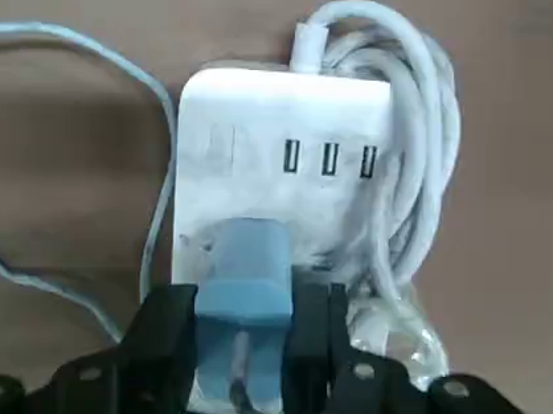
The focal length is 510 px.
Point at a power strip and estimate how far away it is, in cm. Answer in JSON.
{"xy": [283, 147], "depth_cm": 18.0}
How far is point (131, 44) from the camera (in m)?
0.189
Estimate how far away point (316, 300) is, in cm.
13.6
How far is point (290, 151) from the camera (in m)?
0.180
